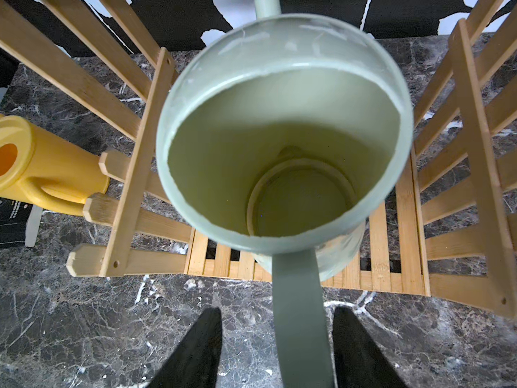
### The yellow can is how far from the camera? (Unit: m) Just the number.
0.271

### The yellow can - right of the hand or not? Reply YES or NO.
NO

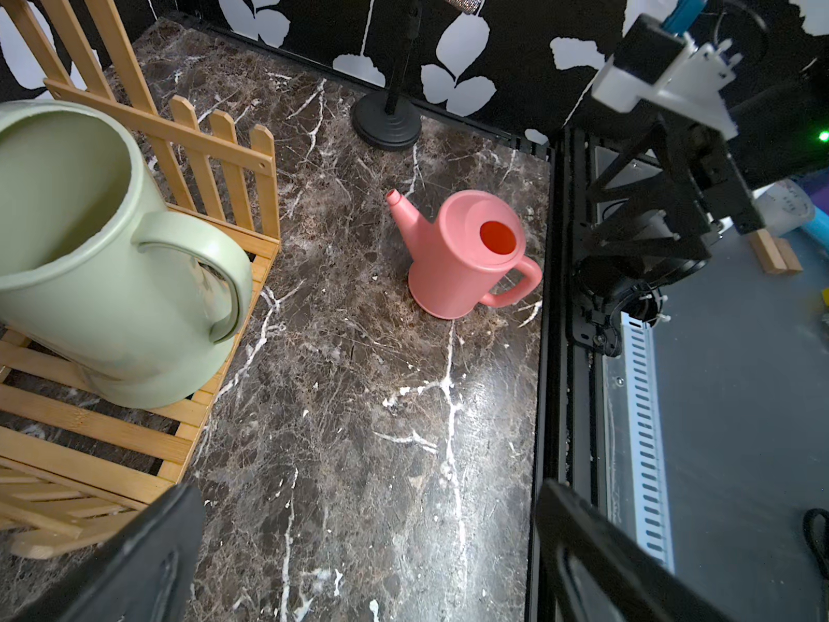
### The pale green watering can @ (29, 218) is how far from the camera? (Unit: m) Just the number.
0.209

### The pale green watering can - right of the hand or not? Reply YES or NO.
NO

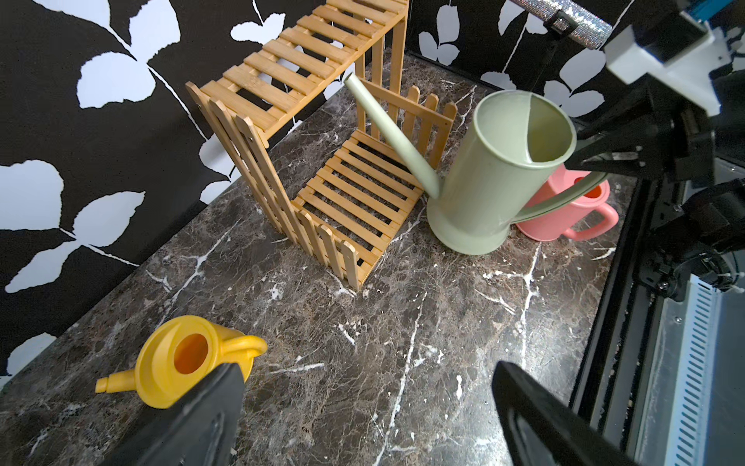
### The pale green watering can @ (518, 143) is how far from the camera? (Unit: m) Just the number.
0.336

### The yellow watering can @ (189, 345) - right of the hand or not? Reply YES or NO.
NO

